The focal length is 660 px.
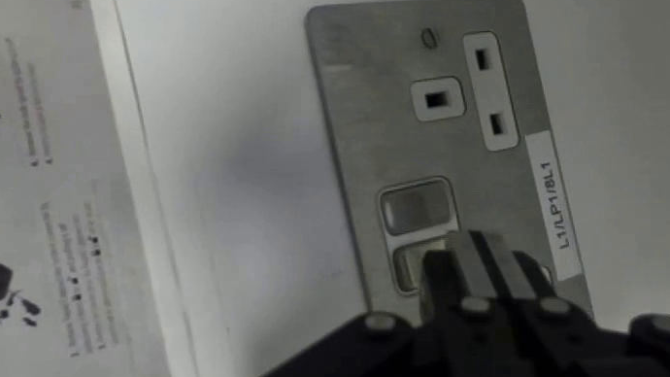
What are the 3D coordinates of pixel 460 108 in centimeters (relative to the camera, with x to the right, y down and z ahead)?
(4.1, -2.6, 21.8)

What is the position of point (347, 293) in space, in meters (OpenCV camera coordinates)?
(0.004, 0.031, 0.194)

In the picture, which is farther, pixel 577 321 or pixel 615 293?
pixel 615 293

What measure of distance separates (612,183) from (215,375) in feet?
0.52

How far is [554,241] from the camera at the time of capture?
0.23m

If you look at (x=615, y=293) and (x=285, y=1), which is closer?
(x=285, y=1)

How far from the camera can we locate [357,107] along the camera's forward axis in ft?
0.66

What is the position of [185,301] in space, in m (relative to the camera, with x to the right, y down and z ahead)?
(-0.039, 0.029, 0.173)

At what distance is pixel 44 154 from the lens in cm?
16.2

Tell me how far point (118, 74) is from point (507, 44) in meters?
0.13

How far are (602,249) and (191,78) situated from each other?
15.5 centimetres

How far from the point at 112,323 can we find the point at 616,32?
0.21 metres

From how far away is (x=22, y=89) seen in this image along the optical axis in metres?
0.16

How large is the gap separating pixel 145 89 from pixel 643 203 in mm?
185

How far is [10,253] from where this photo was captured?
155 millimetres

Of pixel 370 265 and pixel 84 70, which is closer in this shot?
pixel 84 70

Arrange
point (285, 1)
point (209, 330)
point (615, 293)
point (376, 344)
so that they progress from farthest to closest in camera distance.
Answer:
point (615, 293), point (285, 1), point (209, 330), point (376, 344)

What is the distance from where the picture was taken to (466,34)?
222 millimetres

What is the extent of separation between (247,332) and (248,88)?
6.7 cm

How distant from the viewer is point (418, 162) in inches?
8.19

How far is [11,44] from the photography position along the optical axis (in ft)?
0.53

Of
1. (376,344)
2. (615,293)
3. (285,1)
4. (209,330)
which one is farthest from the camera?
(615,293)

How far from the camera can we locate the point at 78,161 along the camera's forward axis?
0.17 metres
